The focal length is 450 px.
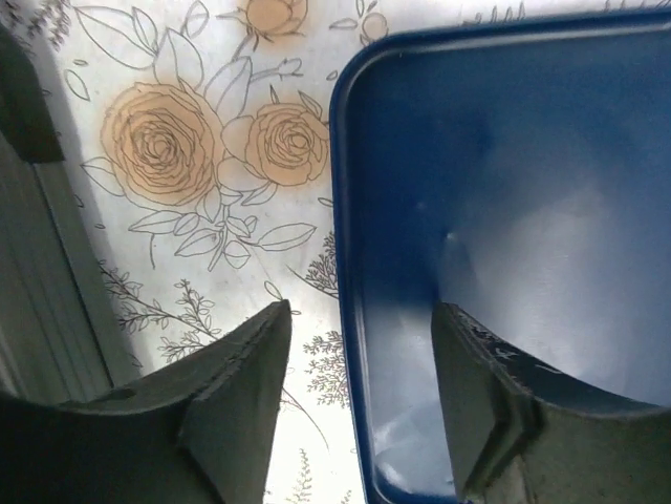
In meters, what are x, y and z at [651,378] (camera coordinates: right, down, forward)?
(0.119, 0.048, 0.159)

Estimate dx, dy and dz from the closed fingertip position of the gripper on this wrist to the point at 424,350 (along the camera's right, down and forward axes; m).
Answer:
(0.024, 0.016, 0.015)

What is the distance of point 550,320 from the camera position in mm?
156

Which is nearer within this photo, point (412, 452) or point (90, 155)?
point (90, 155)

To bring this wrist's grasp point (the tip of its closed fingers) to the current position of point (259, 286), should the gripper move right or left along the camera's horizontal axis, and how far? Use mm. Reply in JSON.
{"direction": "left", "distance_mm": 36}

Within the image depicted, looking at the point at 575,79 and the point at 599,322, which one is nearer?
the point at 575,79

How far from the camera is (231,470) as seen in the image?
8.6 cm

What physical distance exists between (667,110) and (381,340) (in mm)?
120

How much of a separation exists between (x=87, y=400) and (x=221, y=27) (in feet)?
0.393

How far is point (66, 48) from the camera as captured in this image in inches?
5.65

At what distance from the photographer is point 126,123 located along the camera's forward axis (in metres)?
0.149

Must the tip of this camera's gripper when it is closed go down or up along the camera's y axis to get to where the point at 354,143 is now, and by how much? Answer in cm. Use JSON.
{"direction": "up", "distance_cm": 5.5}

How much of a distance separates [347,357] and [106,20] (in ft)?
0.438

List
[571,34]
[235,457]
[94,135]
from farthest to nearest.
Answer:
[94,135] > [571,34] > [235,457]

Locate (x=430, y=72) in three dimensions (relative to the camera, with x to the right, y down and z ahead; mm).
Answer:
(29, -55, 136)

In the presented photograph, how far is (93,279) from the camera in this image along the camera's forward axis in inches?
5.90

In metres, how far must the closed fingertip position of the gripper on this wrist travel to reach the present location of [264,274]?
0.038

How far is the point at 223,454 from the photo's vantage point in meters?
0.082

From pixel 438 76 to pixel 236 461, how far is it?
0.117m

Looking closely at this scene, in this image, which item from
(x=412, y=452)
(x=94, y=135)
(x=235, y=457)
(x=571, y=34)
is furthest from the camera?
(x=412, y=452)

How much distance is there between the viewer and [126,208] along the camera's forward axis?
0.516 feet

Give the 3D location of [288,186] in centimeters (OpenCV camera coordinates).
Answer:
(-1.5, -2.2, 15.0)

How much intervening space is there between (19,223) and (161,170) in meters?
0.043

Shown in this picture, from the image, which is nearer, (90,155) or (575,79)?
(575,79)

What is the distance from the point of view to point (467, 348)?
3.85 inches

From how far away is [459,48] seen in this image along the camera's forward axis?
13.3 centimetres

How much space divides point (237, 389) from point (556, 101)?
12.3 centimetres
